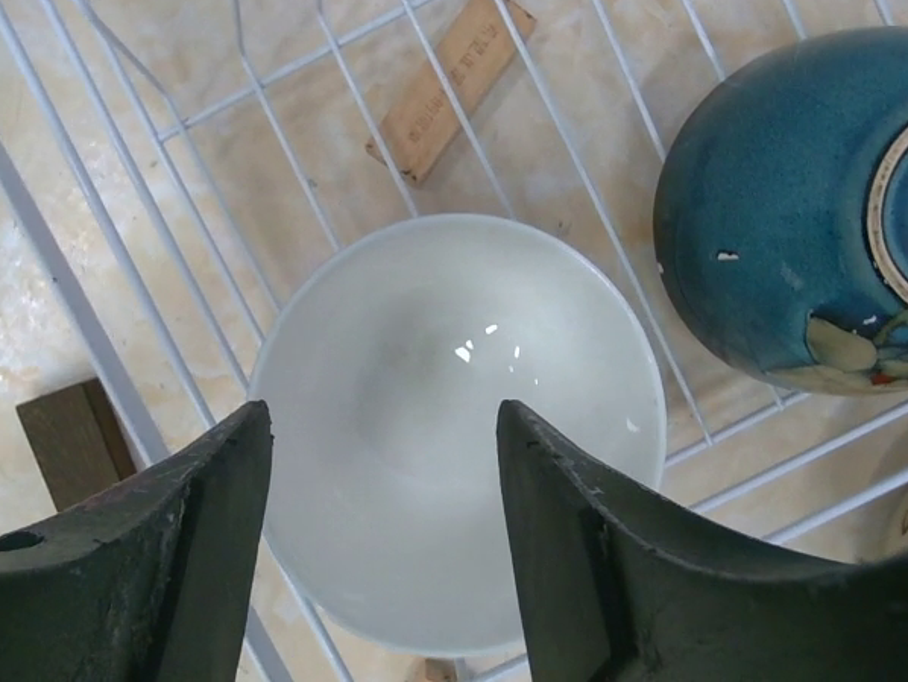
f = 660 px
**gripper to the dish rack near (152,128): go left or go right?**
left

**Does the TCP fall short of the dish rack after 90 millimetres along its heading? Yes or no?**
yes

